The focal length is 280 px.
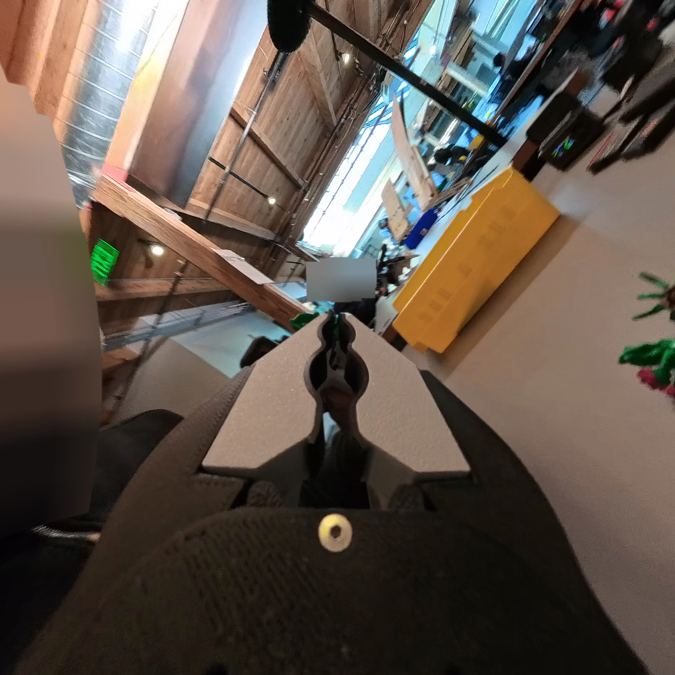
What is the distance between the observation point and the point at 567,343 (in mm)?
248

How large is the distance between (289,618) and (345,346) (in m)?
0.092

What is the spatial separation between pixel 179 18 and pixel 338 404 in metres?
2.932

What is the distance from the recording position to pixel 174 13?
72.55 inches

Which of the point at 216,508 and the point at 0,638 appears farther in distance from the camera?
the point at 0,638

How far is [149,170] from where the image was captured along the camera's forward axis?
2165mm

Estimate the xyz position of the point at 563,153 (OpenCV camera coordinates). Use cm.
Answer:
(38.5, -31.4, 48.3)

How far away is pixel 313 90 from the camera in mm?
4615

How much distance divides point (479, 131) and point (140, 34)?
74.71 inches

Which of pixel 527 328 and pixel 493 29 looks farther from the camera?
pixel 493 29

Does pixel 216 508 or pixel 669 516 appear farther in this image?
pixel 669 516

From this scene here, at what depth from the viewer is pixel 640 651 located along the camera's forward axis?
0.370ft

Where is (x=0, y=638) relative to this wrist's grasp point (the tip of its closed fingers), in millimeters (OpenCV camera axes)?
(-210, 202, 24)

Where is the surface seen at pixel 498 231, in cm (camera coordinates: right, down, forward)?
(23.8, -15.7, 41.9)

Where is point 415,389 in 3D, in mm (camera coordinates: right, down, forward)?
(24, 16, 86)

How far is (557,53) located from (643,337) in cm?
262.7

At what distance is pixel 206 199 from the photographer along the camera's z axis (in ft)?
13.221

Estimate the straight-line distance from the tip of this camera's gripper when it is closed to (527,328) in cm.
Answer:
26.5

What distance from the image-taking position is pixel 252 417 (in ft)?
0.250

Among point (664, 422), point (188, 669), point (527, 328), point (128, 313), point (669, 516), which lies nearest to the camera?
point (188, 669)

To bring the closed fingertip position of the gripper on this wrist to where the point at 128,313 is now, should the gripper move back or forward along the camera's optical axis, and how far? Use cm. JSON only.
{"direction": "forward", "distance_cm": 385.1}

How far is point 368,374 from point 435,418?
0.025 m

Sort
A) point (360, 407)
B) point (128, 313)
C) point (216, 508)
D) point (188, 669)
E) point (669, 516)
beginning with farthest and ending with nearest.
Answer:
point (128, 313) → point (669, 516) → point (360, 407) → point (216, 508) → point (188, 669)

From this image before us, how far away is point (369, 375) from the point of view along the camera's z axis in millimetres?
92

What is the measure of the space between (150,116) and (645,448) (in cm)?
297.3

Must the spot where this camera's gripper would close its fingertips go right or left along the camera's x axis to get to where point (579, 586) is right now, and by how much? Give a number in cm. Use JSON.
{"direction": "right", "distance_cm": 4.0}

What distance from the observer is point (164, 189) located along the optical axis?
218.2 centimetres
